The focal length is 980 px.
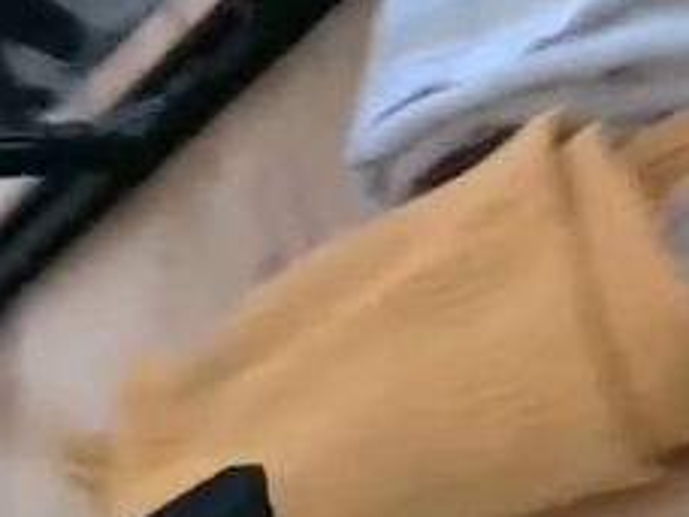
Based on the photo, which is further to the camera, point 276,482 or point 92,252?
point 92,252

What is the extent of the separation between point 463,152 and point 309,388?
0.413ft

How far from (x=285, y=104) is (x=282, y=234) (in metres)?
0.096

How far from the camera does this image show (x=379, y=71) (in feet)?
1.420

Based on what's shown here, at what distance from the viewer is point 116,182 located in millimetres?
616

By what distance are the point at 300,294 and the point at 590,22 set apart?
0.455ft

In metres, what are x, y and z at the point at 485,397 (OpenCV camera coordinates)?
(0.041, 0.041, 0.282)

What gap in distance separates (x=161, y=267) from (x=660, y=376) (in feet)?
1.111

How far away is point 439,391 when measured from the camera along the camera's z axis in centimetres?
29.3

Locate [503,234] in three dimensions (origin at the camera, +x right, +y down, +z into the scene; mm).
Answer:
(49, -7, 298)

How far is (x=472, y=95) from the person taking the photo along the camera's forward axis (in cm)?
36.8

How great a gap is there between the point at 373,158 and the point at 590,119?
101 millimetres

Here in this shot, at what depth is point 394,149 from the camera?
0.403m

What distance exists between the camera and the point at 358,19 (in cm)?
54.3

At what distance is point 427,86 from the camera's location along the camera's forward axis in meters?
0.391

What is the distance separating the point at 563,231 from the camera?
0.929ft

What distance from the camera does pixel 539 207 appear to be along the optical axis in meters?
0.292

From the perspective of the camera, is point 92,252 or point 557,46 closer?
point 557,46

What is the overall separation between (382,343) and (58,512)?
0.818 ft

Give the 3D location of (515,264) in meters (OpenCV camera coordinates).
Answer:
(0.051, 0.002, 0.290)
